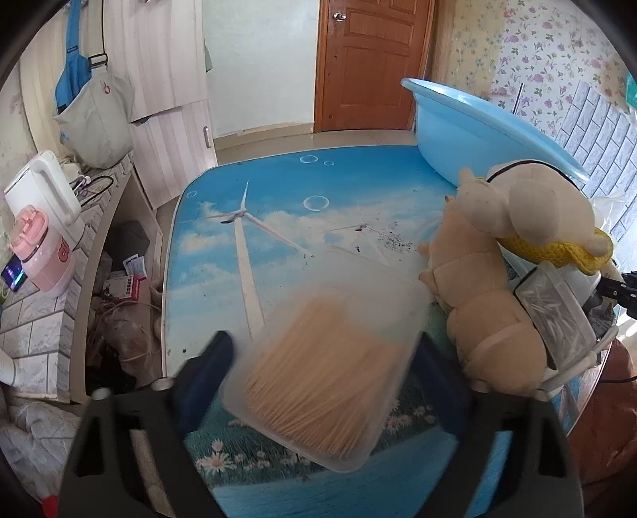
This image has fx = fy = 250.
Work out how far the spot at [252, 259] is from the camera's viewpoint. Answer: Approx. 15.4 cm
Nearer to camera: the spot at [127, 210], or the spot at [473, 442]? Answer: The spot at [473, 442]
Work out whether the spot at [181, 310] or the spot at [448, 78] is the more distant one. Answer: The spot at [448, 78]
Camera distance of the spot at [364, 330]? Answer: Approx. 11.3 cm
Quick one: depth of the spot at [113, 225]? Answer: Approx. 67.0 cm
